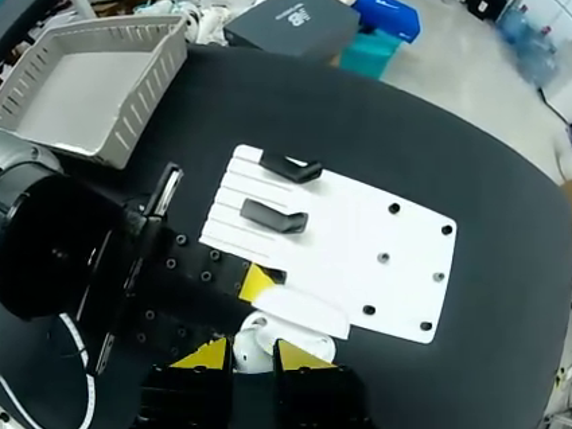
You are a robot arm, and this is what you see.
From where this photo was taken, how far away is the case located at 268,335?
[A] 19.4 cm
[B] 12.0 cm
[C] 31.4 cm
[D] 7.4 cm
B
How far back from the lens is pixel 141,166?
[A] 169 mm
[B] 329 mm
B
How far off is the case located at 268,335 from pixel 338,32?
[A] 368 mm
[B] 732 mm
B
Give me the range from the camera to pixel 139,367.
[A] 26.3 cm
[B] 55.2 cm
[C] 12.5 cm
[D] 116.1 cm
A
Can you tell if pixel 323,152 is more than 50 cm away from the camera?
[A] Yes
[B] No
B
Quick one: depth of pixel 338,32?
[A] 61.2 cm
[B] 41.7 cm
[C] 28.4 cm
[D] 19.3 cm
A
